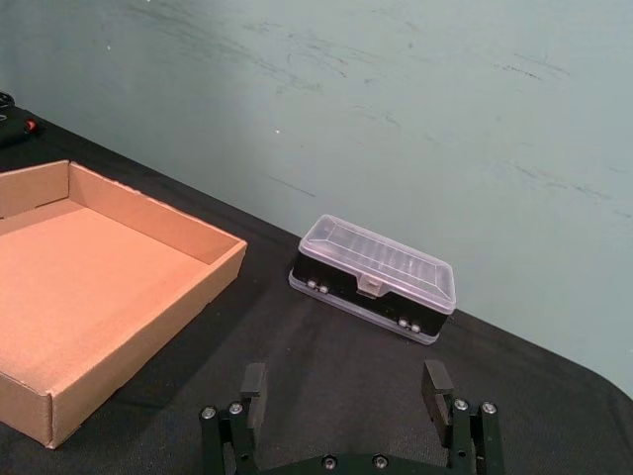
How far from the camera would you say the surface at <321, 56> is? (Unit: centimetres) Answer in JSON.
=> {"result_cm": 65.3}
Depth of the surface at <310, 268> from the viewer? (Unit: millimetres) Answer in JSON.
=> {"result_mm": 369}
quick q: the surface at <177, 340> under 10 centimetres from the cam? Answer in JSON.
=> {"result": false}
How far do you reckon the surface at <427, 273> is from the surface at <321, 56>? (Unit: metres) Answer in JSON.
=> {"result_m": 0.440}
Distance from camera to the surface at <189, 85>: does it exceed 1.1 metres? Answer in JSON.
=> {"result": false}
